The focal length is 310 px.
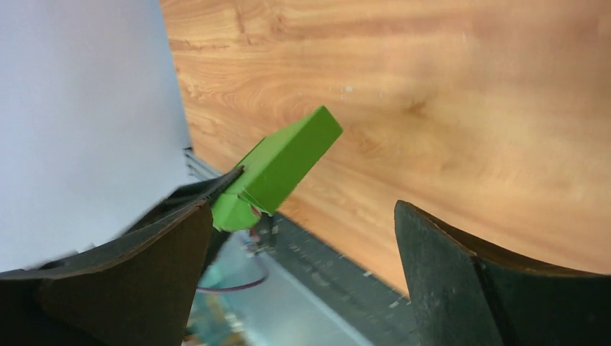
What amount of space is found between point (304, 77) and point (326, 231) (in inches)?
7.91

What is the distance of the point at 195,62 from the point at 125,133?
0.269 m

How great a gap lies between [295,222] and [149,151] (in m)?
0.470

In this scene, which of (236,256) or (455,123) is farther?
(236,256)

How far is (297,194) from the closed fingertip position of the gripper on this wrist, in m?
0.294

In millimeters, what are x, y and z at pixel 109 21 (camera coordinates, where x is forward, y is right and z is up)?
(617, -390, 303)

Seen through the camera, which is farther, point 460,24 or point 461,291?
point 460,24

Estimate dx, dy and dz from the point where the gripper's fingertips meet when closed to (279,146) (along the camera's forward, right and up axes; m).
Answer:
(0.067, -0.010, 0.035)

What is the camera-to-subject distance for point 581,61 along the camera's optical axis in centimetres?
16.6

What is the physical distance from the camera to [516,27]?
0.184 m

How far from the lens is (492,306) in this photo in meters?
0.071

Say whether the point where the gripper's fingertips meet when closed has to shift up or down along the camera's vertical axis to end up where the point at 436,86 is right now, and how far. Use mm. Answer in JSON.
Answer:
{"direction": "up", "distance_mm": 83}

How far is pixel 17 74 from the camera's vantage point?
56.3 centimetres

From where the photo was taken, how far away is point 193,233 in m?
0.126

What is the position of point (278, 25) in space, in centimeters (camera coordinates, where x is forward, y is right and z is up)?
(35.5, -2.7, 16.8)

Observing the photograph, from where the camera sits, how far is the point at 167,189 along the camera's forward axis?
31.70 inches

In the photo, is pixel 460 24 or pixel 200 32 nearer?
pixel 460 24

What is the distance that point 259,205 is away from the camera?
192mm

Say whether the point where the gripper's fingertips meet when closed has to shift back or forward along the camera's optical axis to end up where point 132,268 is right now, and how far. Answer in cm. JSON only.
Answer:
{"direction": "back", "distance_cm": 6.7}

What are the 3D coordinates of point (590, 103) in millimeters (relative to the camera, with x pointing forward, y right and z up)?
(169, 159, 37)

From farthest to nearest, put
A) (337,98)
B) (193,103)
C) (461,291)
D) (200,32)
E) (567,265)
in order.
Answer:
1. (193,103)
2. (200,32)
3. (337,98)
4. (567,265)
5. (461,291)

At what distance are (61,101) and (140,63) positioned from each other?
17.2cm

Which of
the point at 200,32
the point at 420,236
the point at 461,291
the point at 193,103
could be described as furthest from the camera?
the point at 193,103

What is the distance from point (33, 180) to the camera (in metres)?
0.627

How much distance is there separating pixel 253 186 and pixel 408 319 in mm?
262

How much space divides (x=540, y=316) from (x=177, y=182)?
846 mm

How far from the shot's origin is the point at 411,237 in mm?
124
